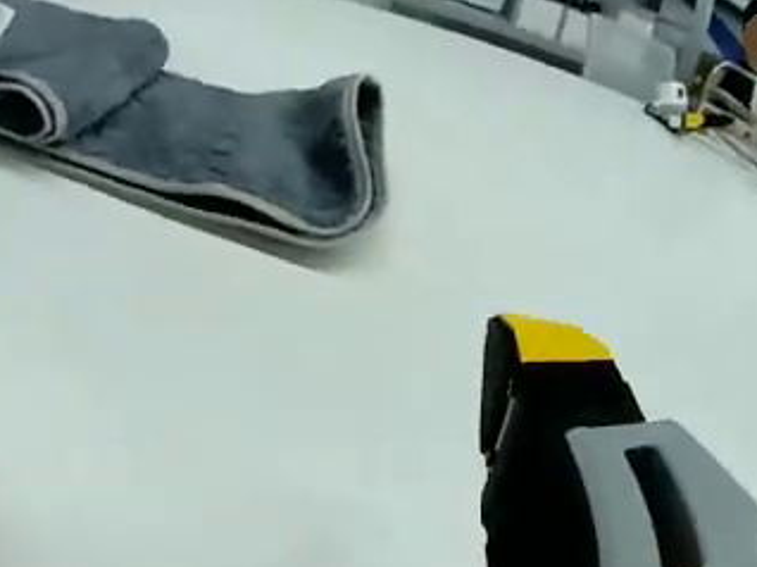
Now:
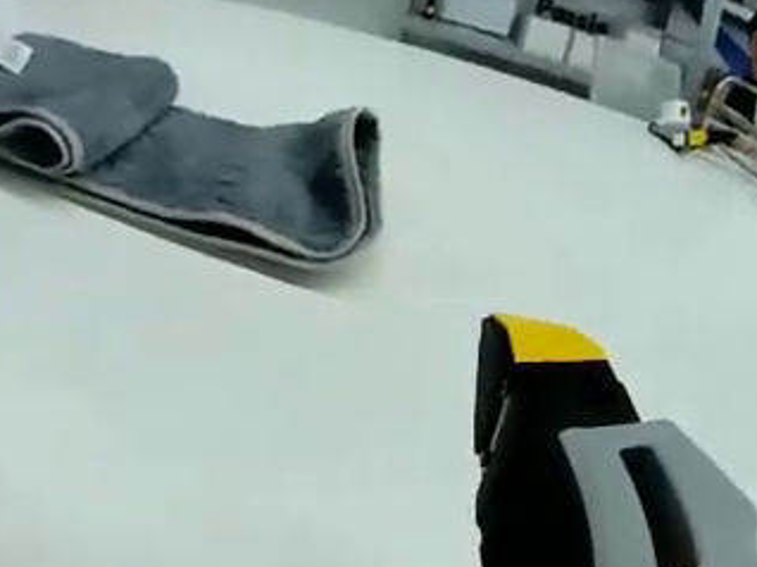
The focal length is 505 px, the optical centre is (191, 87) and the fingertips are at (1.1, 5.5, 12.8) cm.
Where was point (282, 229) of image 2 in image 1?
[282, 204]
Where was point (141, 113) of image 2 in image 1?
[129, 77]
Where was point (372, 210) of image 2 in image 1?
[377, 185]
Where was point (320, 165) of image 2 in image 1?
[321, 134]
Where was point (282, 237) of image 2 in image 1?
[284, 212]
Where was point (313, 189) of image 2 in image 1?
[312, 159]
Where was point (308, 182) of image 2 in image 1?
[307, 152]
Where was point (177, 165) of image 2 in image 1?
[168, 133]
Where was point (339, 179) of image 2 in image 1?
[342, 150]
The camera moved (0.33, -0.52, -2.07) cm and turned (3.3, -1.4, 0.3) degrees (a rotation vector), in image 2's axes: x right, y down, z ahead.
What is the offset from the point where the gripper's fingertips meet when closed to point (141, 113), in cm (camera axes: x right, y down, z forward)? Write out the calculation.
In image 1: (129, 77)
Lens distortion: small
Corrected for the turn = (129, 77) rotated by (-3.3, 1.4, -0.3) degrees = (141, 106)
Parallax in y = 106 − 113 = -7 px, too small to triangulate
Depth ≈ 37.4 cm
Right of the camera = (x − centre x) × depth ÷ focal length = (141 − 191) × 37.4 ÷ 505 = -3.7 cm
Down from the camera = (y − centre y) × depth ÷ focal length = (113 − 87) × 37.4 ÷ 505 = 1.9 cm
From the fingertips = (right, down, depth) − fingertips = (-3.7, 1.9, 37.4) − (1.1, 5.5, 12.8) = (-4.8, -3.6, 24.6) cm
Between the fingers? no
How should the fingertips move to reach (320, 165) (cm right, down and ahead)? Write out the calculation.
In image 1: (321, 134)
Lens distortion: too large to triangulate
Depth ≈ 33.8 cm
Right of the camera ≈ 8.9 cm
Down from the camera ≈ 5.4 cm
From the fingertips = (right, down, depth) − fingertips = (8.9, 5.4, 33.8) − (1.1, 5.5, 12.8) = (7.8, -0.1, 21.0) cm
Between the fingers? no
